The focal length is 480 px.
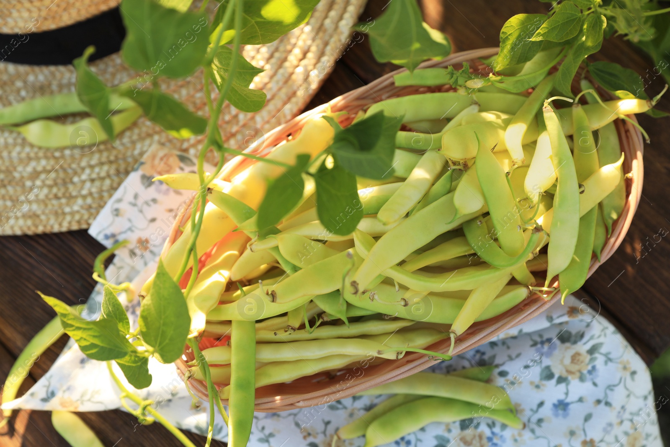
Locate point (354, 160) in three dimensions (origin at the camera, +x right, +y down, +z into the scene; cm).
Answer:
(1, -3, 26)

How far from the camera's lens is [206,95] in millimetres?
301

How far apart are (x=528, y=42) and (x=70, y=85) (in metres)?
0.58

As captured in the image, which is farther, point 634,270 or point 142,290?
point 634,270

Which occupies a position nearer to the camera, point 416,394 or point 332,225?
point 332,225

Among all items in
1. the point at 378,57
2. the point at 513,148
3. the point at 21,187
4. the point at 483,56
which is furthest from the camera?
the point at 21,187

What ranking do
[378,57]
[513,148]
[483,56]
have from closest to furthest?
[378,57] < [513,148] < [483,56]

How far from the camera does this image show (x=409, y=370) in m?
0.48

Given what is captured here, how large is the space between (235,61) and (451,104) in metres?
0.29

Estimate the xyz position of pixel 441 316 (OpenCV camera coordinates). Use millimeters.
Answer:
(103, 89, 462)

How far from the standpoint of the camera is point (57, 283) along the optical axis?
0.68 m

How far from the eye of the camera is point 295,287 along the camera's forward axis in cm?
43

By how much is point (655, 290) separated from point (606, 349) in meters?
0.10

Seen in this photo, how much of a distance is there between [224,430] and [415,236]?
38cm

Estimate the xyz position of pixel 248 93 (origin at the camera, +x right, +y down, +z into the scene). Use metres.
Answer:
(-0.07, -0.10, 0.38)

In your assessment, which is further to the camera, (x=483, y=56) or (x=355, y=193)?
(x=483, y=56)

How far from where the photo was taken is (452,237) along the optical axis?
48cm

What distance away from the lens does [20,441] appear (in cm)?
65

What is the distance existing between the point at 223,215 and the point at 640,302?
0.51m

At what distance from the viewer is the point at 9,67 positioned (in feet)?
2.14

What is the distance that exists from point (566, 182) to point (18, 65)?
698 millimetres

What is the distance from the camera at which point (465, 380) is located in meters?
0.58

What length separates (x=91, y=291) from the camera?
0.67 meters
